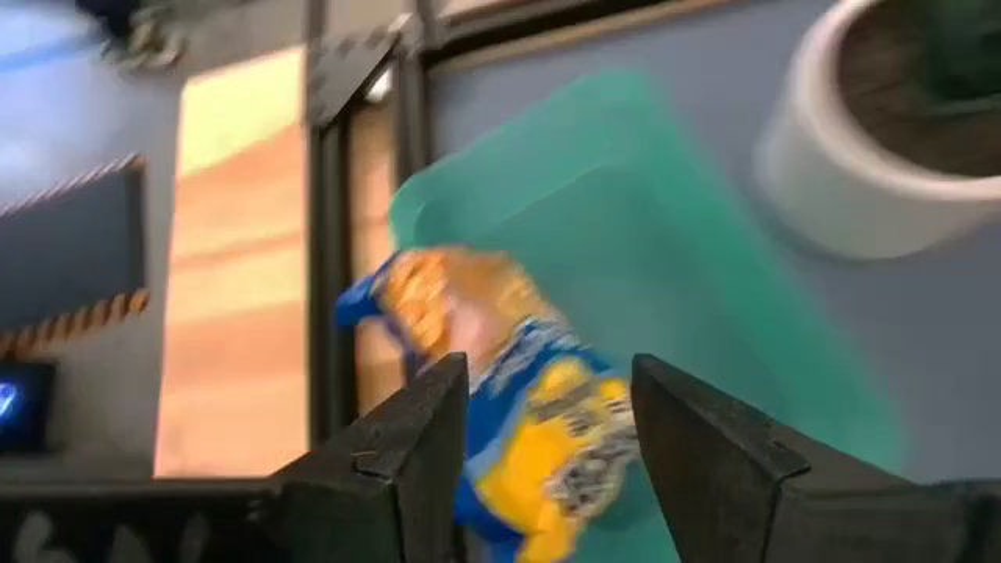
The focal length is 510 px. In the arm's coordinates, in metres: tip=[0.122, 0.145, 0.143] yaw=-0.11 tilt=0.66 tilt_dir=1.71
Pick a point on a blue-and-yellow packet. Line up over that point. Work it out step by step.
Blue-and-yellow packet: pixel (516, 415)
Spot straight below the gripper: (569, 393)
Offset right in the image: about -0.014 m
Offset up in the image: about -0.007 m
Image right, in the arm's axes = (cos(yaw), sin(yaw)) = (cos(-0.11), sin(-0.11)) = (0.994, -0.110)
Image up, in the arm's axes = (-sin(yaw), cos(yaw)) = (0.110, 0.994)
Move = offset right * image right + offset up * image up = -0.014 * (0.994, -0.110) + (-0.007) * (0.110, 0.994) = (-0.015, -0.005) m
New position = tip + move = (0.122, 0.145) + (-0.015, -0.005) = (0.107, 0.140) m
Distance to move = sqrt((-0.015)^2 + (-0.005)^2) = 0.016 m
Lined up to begin with (within 0.02 m)? 0.016 < 0.02, so yes
